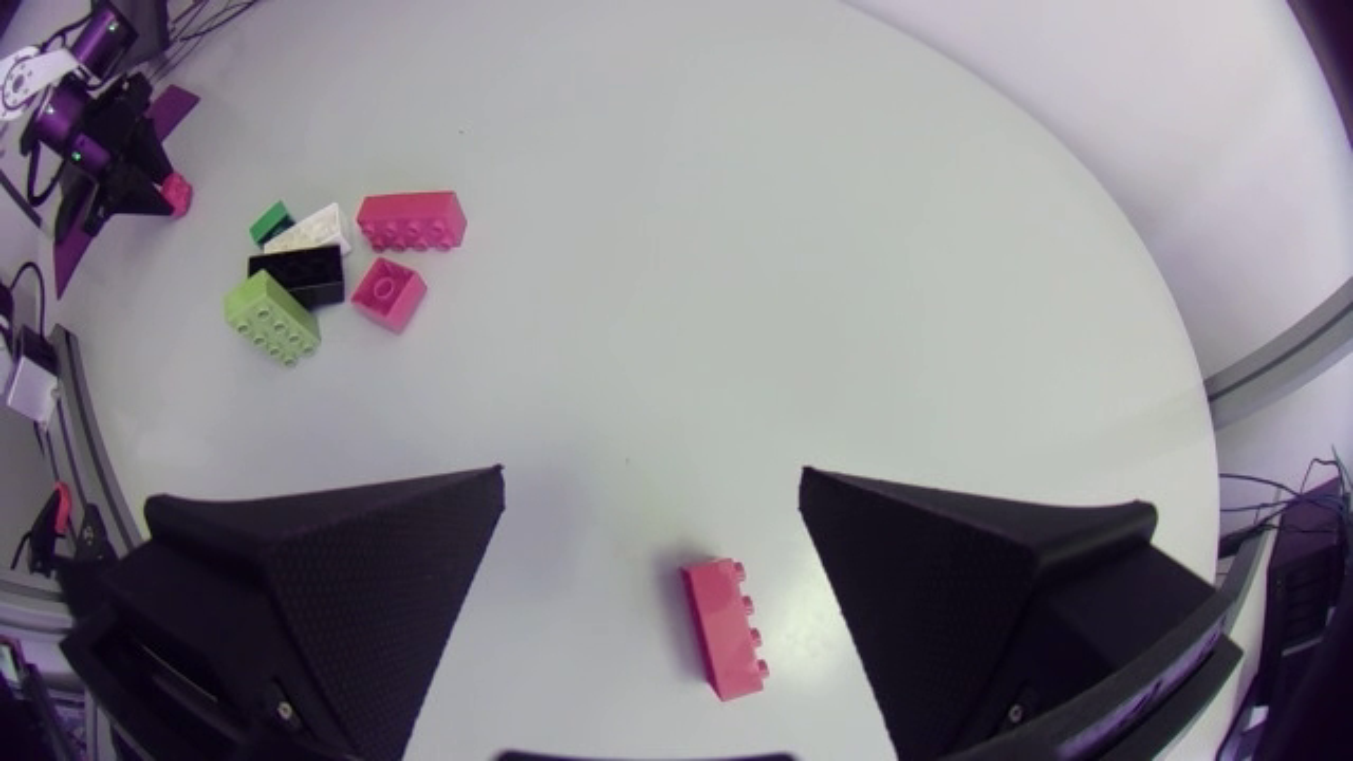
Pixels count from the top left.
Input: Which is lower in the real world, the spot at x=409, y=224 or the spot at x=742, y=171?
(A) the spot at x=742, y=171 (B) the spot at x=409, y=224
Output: (A)
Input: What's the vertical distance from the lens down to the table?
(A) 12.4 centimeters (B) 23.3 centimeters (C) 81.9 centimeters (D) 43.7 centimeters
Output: (B)
